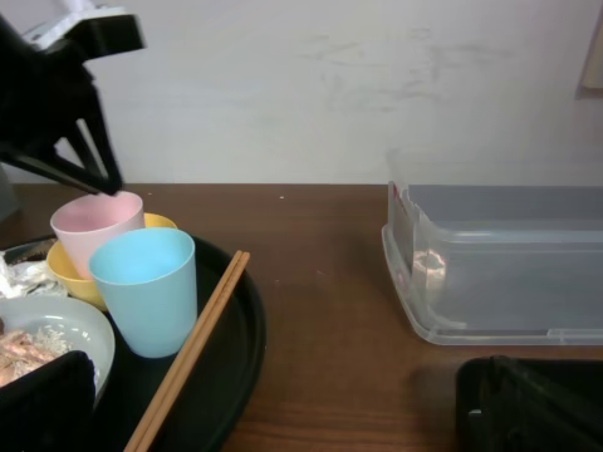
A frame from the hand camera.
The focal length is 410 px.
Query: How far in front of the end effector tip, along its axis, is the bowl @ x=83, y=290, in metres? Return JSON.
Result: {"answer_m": 0.224}
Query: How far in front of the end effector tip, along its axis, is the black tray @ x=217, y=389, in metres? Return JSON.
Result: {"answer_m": 0.147}
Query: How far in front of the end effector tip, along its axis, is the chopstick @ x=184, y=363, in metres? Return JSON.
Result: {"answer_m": 0.156}
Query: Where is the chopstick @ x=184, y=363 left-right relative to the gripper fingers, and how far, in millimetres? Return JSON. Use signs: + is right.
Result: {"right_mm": -75}
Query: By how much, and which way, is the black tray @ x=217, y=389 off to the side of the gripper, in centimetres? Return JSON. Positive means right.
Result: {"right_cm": -5.0}
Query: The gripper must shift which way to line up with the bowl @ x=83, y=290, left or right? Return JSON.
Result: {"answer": "left"}
